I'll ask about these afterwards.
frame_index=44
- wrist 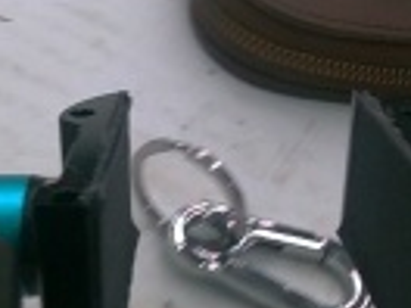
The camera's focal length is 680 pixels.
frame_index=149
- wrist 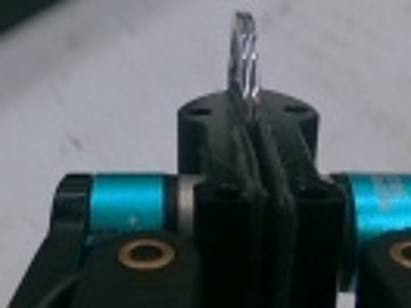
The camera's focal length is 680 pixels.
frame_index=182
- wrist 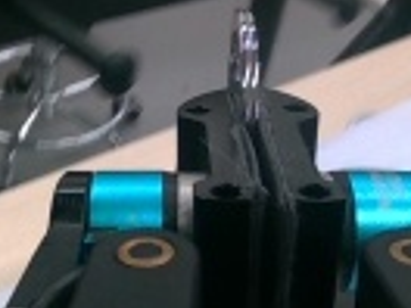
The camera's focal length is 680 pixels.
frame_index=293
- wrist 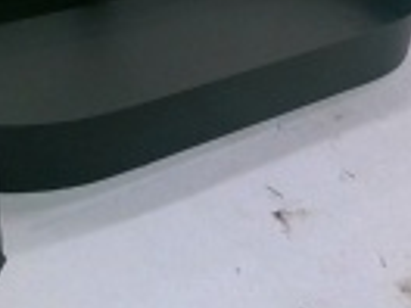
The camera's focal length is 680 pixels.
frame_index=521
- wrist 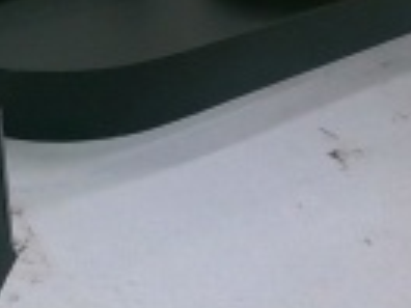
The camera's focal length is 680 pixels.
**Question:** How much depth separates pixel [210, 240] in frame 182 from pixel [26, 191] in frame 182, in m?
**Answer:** 0.298

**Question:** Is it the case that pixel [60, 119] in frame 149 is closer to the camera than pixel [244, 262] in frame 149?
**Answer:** no

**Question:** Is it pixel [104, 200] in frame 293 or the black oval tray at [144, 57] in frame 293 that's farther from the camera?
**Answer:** black oval tray at [144, 57] in frame 293

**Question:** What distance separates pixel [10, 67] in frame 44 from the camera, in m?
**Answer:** 0.190

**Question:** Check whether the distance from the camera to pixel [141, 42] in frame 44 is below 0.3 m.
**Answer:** yes

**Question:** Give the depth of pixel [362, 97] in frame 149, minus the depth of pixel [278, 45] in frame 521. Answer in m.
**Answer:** -0.060

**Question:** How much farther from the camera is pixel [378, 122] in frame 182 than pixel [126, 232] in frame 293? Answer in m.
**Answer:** 0.224

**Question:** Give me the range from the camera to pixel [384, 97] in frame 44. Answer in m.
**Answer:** 0.202

